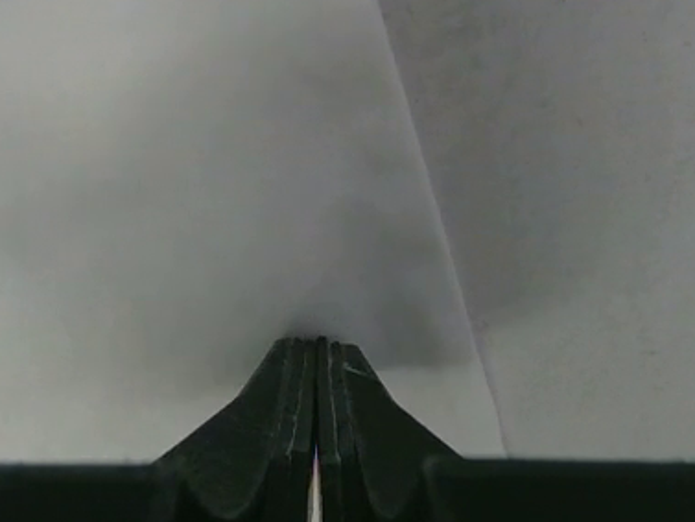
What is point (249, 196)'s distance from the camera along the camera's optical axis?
13.1 centimetres

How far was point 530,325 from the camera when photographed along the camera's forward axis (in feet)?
0.513

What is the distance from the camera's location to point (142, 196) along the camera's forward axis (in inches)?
5.02

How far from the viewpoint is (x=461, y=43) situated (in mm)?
123

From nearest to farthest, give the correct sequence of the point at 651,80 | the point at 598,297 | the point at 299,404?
the point at 299,404
the point at 651,80
the point at 598,297

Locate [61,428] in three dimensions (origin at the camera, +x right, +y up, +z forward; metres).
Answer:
(-0.060, -0.035, 0.151)

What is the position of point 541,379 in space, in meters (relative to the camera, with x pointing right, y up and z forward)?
(0.043, -0.026, 0.165)

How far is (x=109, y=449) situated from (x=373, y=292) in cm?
6.8

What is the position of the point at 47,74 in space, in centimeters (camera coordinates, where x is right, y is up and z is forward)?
(-4.9, 3.0, 11.4)

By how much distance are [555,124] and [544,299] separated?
0.039 m

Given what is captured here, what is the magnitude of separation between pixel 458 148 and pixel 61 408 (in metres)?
0.096

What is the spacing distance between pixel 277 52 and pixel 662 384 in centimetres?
11.8

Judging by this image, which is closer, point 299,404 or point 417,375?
point 299,404

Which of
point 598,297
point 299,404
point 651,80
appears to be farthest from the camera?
point 598,297

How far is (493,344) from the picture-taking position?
0.515 ft

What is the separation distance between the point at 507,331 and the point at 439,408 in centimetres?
2.4

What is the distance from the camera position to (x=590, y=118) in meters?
0.134

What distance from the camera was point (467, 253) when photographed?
0.144 metres

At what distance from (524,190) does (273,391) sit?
6.2cm

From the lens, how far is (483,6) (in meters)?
0.120

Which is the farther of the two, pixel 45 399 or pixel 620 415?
pixel 620 415

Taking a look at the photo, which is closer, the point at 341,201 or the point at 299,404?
the point at 299,404

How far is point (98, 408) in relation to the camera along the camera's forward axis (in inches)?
5.90
